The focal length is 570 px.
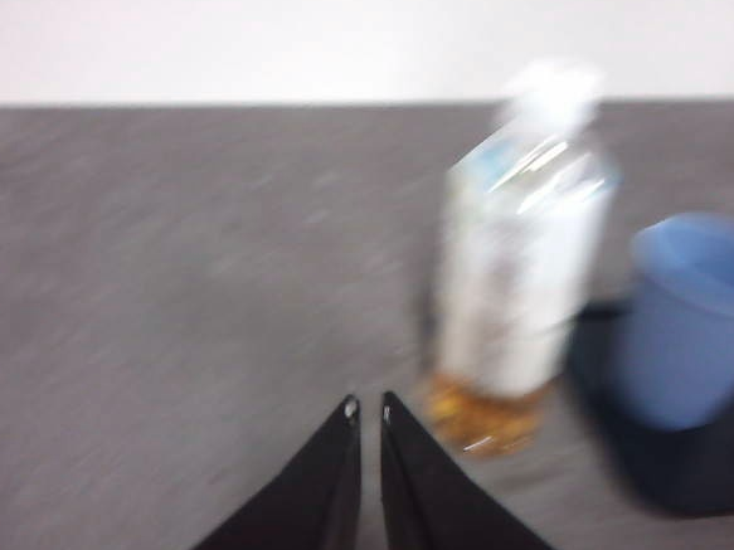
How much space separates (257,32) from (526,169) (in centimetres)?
54.2

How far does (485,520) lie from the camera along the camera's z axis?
0.246ft

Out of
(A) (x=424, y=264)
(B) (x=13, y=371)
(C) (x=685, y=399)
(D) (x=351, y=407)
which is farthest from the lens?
(A) (x=424, y=264)

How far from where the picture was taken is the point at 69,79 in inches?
26.28

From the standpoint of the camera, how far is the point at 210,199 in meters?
0.538

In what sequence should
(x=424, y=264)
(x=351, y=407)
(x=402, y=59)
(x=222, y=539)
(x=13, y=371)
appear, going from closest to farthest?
(x=222, y=539)
(x=351, y=407)
(x=13, y=371)
(x=424, y=264)
(x=402, y=59)

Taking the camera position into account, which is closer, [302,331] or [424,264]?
[302,331]

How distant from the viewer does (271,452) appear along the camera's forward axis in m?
0.330

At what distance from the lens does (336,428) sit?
104 mm

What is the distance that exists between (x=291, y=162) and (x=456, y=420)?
1.216ft

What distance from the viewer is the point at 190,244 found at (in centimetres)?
48.1

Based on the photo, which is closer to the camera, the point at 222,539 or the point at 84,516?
the point at 222,539

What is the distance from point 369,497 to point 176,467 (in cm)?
10.8

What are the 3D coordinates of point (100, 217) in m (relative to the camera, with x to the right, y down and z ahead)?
(-0.235, -0.051, 0.507)

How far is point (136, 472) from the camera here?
12.49 inches

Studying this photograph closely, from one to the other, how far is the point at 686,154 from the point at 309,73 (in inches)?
17.98

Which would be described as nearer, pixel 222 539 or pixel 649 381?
pixel 222 539

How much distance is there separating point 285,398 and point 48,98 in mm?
534

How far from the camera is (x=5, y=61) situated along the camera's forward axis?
64.2 cm

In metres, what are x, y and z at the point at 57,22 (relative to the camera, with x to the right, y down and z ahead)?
(-0.338, -0.276, 0.628)

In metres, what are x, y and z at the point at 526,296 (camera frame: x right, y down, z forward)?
(0.068, 0.009, 0.243)

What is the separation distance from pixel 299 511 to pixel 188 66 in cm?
69.4

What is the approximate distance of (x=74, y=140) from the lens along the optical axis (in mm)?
621
